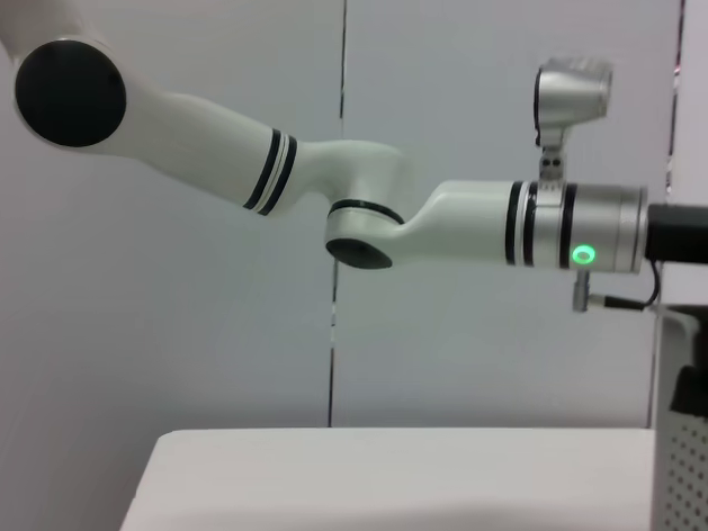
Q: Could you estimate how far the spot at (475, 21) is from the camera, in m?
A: Close to 0.802 metres.
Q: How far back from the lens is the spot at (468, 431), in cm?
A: Close to 82.5 centimetres.
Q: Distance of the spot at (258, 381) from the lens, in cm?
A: Around 83.7 centimetres.
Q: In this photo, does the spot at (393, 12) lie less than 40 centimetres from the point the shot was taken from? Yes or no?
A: No
